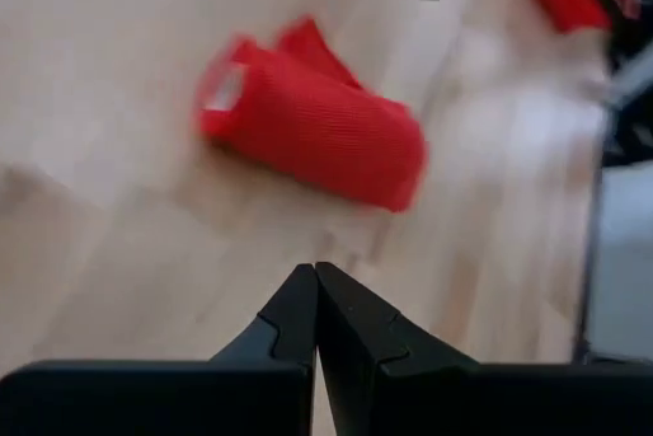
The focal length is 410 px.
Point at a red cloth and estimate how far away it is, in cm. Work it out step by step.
Pixel: (337, 136)
Endpoints: (216, 60), (425, 153)
Apparent size = √((425 - 216)² + (153 - 60)²) = 229 px
Actual size ≈ 11.5 cm
Depth = focal length · actual size / apparent size = 410 · 11.5 / 229 = 20.6 cm
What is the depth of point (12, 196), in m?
0.143
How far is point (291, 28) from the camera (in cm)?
22.2
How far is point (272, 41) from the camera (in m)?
0.215
